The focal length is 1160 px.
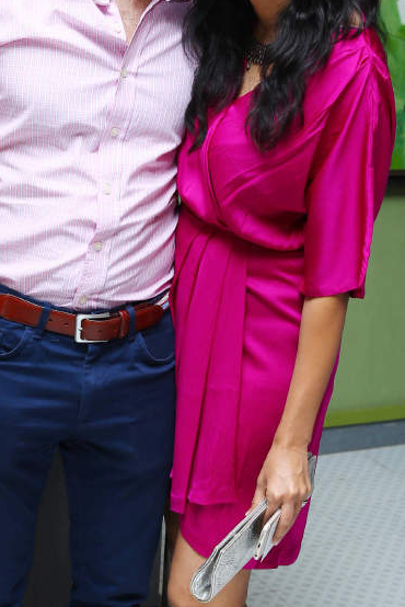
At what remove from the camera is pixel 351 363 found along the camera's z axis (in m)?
3.98

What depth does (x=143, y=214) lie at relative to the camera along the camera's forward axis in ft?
5.88

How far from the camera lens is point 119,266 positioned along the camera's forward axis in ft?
5.82

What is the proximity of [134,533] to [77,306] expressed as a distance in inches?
16.3

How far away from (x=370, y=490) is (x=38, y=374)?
2.13 meters

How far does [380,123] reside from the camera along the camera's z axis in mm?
1662

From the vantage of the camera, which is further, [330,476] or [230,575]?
[330,476]

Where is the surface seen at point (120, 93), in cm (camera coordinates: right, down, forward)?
(-12, -31, 174)

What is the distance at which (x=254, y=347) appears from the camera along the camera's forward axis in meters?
1.78

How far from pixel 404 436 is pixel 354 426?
221 millimetres

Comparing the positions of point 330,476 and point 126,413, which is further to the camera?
point 330,476

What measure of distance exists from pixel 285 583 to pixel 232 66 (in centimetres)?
168

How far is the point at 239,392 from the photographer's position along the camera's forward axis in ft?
5.90

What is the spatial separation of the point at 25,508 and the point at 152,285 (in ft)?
1.34

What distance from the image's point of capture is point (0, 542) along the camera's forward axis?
5.95 feet

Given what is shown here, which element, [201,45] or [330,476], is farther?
[330,476]

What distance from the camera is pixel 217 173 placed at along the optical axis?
5.68ft

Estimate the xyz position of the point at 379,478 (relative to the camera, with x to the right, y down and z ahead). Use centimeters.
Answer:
(57, 57, 377)

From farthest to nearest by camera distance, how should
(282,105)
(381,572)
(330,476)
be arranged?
(330,476) > (381,572) > (282,105)

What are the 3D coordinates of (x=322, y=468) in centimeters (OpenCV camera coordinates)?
(39, 54, 381)

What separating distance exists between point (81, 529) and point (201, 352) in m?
0.38

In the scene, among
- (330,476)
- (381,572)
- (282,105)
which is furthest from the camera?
(330,476)

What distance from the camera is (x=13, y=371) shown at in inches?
68.6
